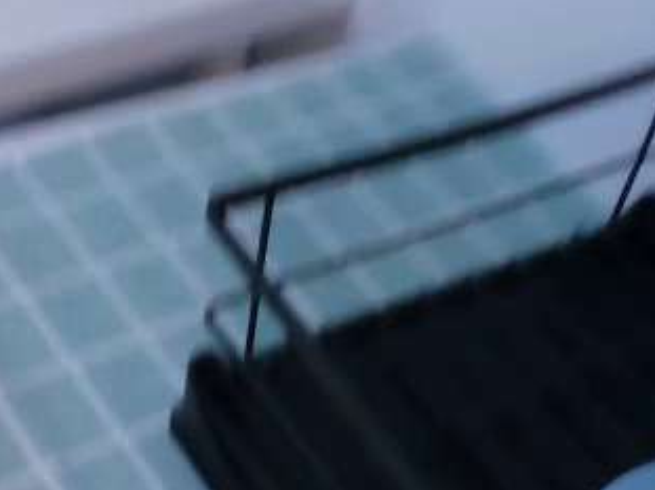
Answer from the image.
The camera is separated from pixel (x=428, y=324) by 61.0 cm.
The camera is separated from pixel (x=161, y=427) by 59.0 cm.
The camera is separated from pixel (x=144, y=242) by 67.3 cm.
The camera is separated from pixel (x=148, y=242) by 67.3 cm.
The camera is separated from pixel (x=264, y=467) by 53.2 cm.
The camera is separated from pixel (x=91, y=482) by 56.3 cm.
